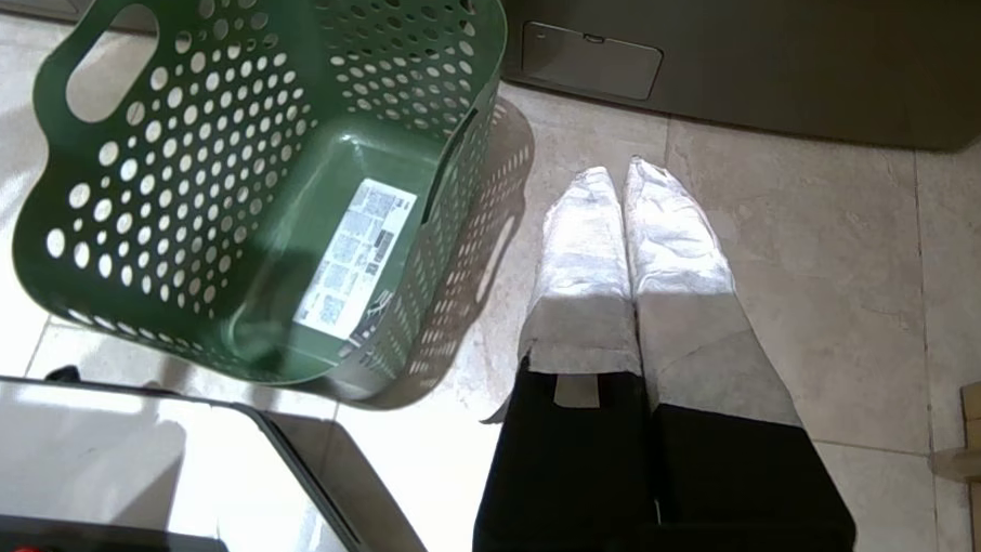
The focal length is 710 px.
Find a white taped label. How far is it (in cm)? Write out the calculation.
Location: (354, 260)
Edges: (320, 331), (391, 186)
Size in pixels = √((391 - 320)² + (331 - 186)²) = 161 px
Actual size ≈ 19.2 cm
Depth = focal length × actual size / size in pixels = 710 × 19.2 / 161 = 84.7 cm
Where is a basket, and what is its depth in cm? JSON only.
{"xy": [243, 214], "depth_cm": 77.6}
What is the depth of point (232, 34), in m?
0.668
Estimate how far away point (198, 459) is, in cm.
51.0
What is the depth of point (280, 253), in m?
0.828
